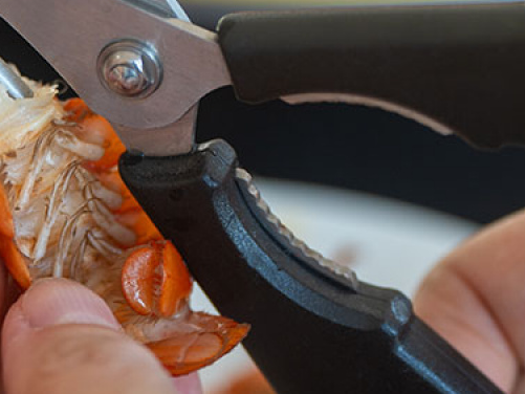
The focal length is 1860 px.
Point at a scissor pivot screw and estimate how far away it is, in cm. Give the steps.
Pixel: (129, 68)
Edge pixels: (100, 53), (159, 83)
Size in the image = sqrt((159 - 100)**2 + (83 - 53)**2) = 66 px
Physical size ~ 1.1 cm
Distance from the camera = focal length * physical size / size in the image = 1860 * 1.1 / 66 = 31.0 cm
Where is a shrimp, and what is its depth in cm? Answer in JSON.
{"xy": [50, 194], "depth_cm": 31.6}
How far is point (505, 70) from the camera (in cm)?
26.4
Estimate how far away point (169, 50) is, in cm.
29.1
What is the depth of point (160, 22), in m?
0.29
